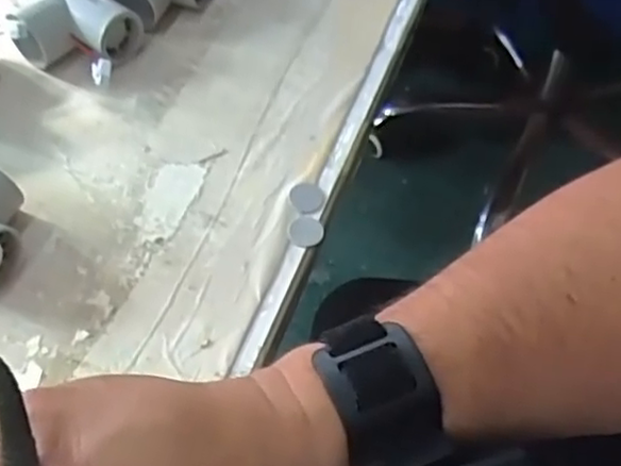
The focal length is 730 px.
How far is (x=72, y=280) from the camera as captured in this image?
0.348 m

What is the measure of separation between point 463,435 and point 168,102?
0.259m

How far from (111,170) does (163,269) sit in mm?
74

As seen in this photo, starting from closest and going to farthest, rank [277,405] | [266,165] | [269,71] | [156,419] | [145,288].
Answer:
[156,419], [277,405], [145,288], [266,165], [269,71]

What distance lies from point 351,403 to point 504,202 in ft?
3.643

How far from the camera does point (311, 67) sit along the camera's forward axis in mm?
439

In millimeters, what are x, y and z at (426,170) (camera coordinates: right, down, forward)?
(221, -118, 1388)

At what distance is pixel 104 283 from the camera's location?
13.63 inches

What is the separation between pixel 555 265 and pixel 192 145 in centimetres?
21.5

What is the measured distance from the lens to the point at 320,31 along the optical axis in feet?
1.498

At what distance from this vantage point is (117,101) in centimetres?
42.2

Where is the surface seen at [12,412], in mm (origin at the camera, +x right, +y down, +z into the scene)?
(-81, 48, 197)

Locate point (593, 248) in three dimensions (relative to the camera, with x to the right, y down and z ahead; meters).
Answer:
(0.101, 0.006, 0.261)

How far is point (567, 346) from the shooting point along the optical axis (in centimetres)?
25.4

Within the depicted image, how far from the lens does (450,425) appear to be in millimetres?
255

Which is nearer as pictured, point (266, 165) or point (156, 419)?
point (156, 419)

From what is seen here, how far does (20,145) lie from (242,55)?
0.464 ft

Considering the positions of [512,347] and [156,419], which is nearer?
[156,419]

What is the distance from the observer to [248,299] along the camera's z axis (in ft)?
1.119

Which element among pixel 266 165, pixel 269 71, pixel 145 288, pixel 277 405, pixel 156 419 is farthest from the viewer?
pixel 269 71

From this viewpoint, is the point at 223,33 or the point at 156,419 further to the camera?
the point at 223,33

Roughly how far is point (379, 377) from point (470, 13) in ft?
2.892

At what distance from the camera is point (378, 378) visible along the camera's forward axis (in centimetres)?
24.3
